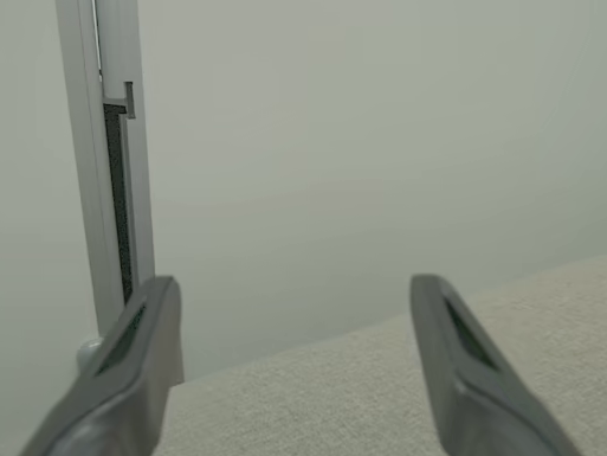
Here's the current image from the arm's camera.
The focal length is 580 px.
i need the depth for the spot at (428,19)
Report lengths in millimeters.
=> About 716 millimeters.
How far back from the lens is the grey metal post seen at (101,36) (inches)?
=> About 21.5 inches.
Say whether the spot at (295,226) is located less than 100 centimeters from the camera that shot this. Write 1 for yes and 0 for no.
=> 1
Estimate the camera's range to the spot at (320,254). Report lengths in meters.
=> About 0.742 meters.
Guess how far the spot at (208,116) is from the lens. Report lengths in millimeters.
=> About 614 millimeters.
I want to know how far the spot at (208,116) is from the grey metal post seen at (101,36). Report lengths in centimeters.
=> About 12.9 centimeters.
